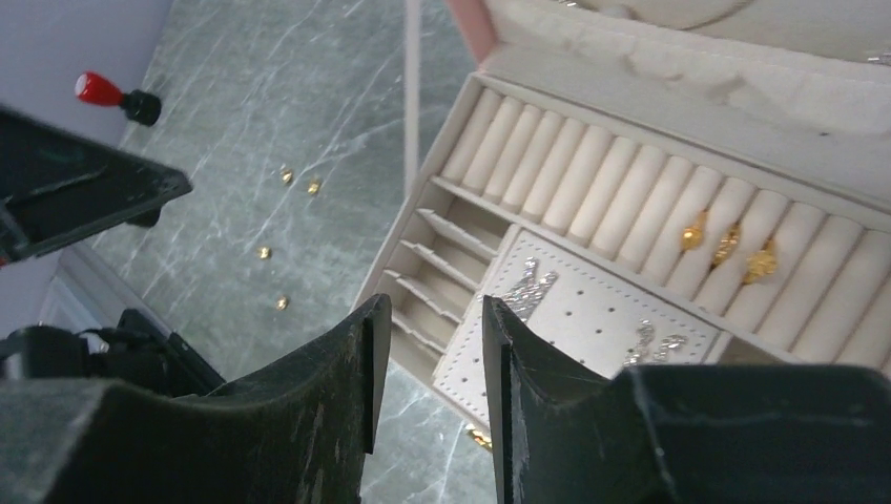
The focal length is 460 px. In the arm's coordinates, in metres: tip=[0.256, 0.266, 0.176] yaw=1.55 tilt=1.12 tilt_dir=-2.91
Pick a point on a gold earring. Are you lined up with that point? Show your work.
Gold earring: at (762, 259)
Going straight down, the gripper lands at: (565, 320)
Offset right in the picture ~ 0.103 m
Offset up in the picture ~ 0.021 m
Picture right, in the arm's axes = (cos(yaw), sin(yaw)) = (cos(1.55), sin(1.55)) = (0.021, 1.000)
Picture up, in the arm's axes = (-sin(yaw), cos(yaw)) = (-1.000, 0.021)
Move = offset right * picture right + offset up * picture up = 0.103 * (0.021, 1.000) + 0.021 * (-1.000, 0.021) = (-0.019, 0.103) m
New position = tip + move = (0.256, 0.266) + (-0.019, 0.103) = (0.237, 0.369) m
Length of the move = sqrt((-0.019)**2 + 0.103**2) = 0.105 m
Lined up (within 0.02 m)? 0.105 >= 0.02, so no
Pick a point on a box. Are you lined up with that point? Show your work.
Box: at (639, 133)
Going straight down, the gripper lands at: (565, 320)
Offset right in the picture ~ 0.059 m
Offset up in the picture ~ 0.085 m
Picture right, in the arm's axes = (cos(yaw), sin(yaw)) = (cos(1.55), sin(1.55)) = (0.021, 1.000)
Picture up, in the arm's axes = (-sin(yaw), cos(yaw)) = (-1.000, 0.021)
Move = offset right * picture right + offset up * picture up = 0.059 * (0.021, 1.000) + 0.085 * (-1.000, 0.021) = (-0.084, 0.061) m
New position = tip + move = (0.256, 0.266) + (-0.084, 0.061) = (0.172, 0.327) m
Length of the move = sqrt((-0.084)**2 + 0.061**2) = 0.104 m
Lined up (within 0.02 m)? 0.104 >= 0.02, so no
